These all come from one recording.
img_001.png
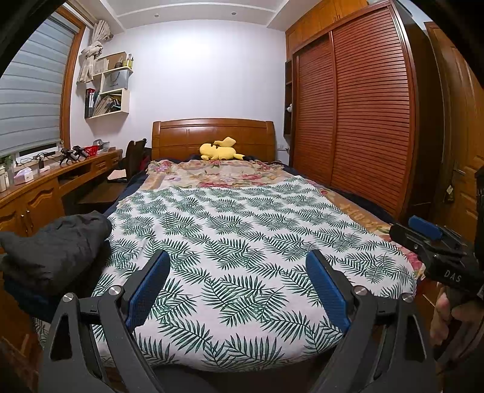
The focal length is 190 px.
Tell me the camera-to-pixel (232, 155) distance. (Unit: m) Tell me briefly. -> Depth: 1.86 m.
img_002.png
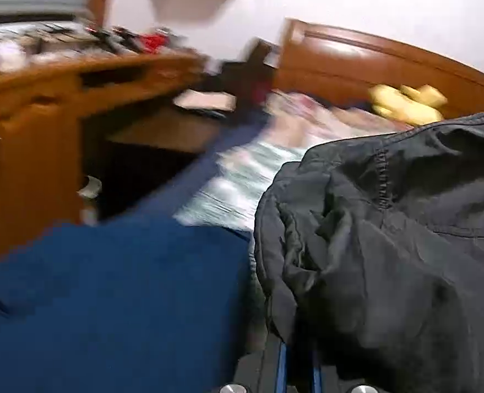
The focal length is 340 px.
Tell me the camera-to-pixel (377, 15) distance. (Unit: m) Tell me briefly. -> Maybe 1.64 m.
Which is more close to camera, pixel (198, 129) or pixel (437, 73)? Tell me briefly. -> Pixel (198, 129).
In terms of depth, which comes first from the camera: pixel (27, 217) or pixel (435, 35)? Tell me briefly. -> pixel (27, 217)
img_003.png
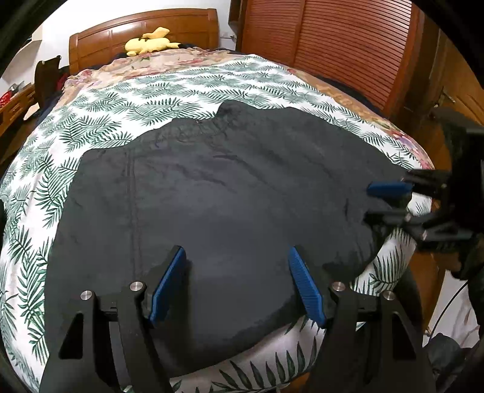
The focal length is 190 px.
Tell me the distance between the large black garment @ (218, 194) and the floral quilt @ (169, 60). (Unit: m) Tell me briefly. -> ~1.30 m
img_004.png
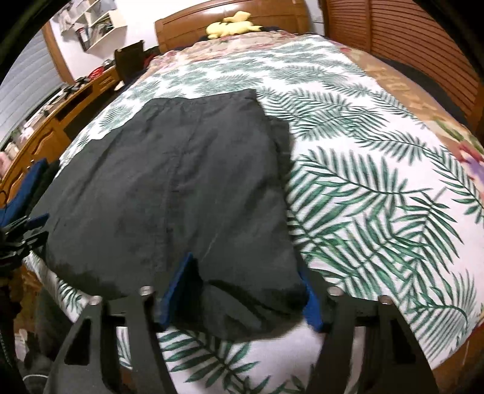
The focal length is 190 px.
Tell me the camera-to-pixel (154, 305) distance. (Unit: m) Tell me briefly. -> I'd say 0.07 m.
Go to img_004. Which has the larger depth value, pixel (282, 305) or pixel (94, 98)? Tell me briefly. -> Looks like pixel (94, 98).
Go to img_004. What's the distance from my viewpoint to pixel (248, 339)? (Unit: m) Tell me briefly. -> Estimated at 0.09 m.
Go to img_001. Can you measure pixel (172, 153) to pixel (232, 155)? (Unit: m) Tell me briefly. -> Roughly 0.66 m in a straight line.
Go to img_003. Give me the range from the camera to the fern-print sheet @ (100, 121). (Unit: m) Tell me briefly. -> Maybe 0.36 m.
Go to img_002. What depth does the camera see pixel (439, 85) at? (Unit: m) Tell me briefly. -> Roughly 1.62 m from the viewpoint.
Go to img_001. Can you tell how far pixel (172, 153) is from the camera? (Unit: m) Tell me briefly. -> Close to 1.89 m.
